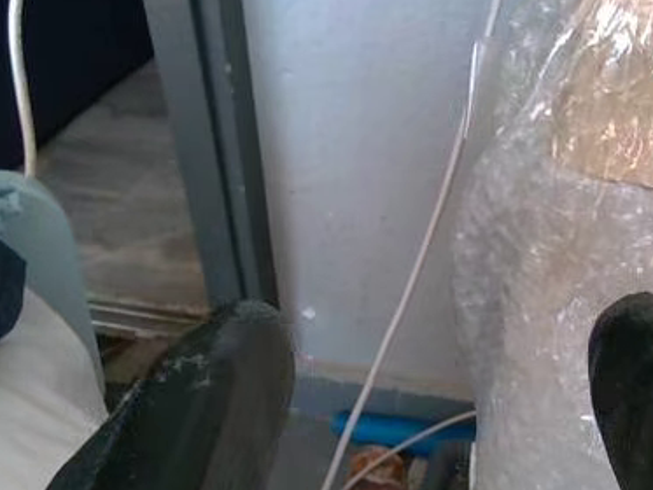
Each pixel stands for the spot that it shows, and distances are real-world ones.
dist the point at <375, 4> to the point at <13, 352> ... 54.5cm
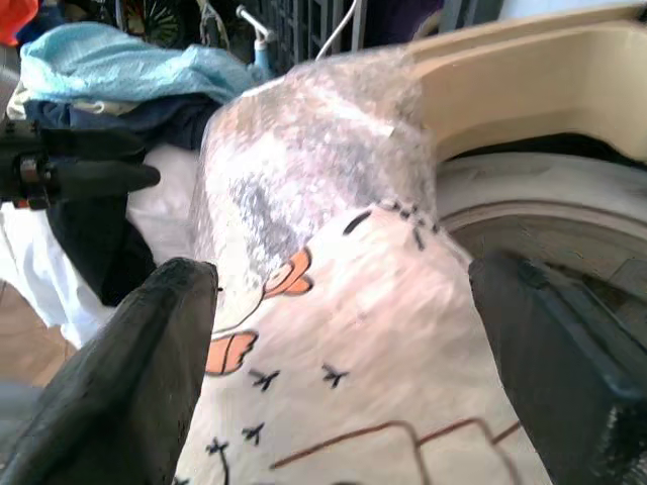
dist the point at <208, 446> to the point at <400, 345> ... 5.9cm
